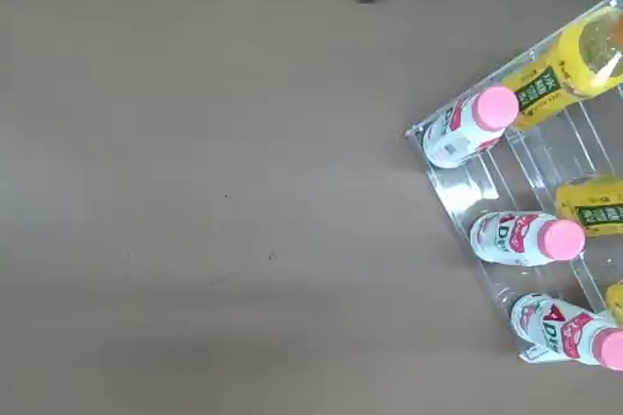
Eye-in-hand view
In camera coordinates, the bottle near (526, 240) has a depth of 48 cm.
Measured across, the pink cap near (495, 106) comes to 4 cm.
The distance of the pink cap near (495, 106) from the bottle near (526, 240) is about 14 cm.
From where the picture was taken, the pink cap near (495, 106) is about 44 cm away.
